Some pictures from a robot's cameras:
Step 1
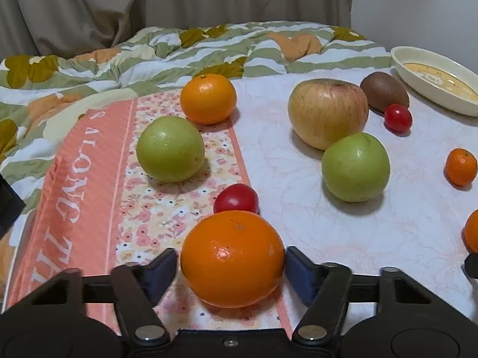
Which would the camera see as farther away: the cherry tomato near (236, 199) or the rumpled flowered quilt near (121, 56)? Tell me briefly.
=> The more distant is the rumpled flowered quilt.
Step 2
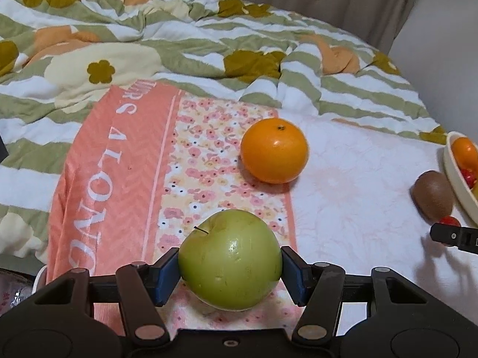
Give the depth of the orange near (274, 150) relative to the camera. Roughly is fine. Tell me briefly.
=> 21 centimetres or so.
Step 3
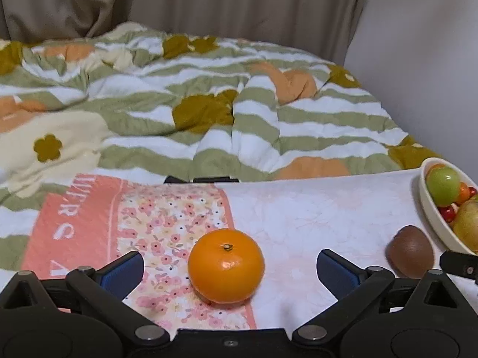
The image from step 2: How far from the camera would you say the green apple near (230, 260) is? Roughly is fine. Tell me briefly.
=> 12 centimetres.
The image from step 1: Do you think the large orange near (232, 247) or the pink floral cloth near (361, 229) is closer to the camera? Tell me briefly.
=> Should be the large orange.
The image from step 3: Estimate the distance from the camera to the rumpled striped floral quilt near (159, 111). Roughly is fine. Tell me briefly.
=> Depth: 64 centimetres.
